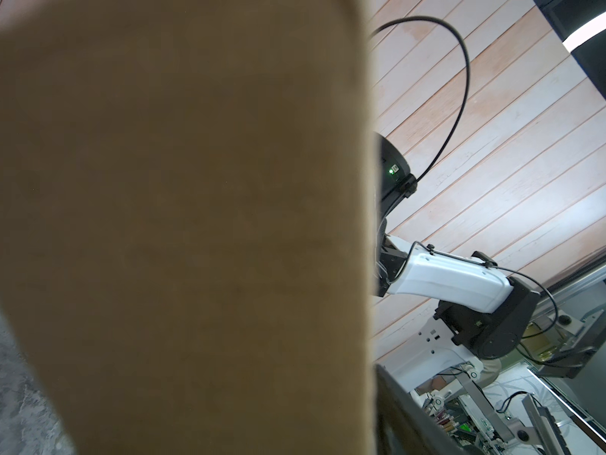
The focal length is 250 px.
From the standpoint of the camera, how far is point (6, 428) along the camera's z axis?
0.184 meters

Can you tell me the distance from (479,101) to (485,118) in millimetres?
42

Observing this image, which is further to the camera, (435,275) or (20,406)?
(435,275)

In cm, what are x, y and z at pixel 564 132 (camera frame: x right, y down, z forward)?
(62.3, -21.4, 69.3)

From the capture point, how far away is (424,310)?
0.821 metres

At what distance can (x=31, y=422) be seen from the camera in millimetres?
199

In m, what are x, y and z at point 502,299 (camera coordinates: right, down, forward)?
(0.278, 0.096, 0.391)

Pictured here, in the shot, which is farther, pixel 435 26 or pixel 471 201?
pixel 471 201

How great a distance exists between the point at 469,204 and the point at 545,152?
0.199m

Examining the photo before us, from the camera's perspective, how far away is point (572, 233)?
2.465 ft

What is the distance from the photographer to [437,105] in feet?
2.198

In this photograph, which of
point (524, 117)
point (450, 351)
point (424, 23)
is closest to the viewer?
point (450, 351)

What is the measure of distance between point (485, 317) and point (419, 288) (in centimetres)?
14.1

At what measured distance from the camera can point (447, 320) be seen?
1.441 ft

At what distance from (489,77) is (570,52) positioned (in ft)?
0.554

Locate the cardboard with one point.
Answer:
(175, 236)

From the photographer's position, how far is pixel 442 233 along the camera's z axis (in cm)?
74.4

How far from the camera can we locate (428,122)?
67.8 centimetres
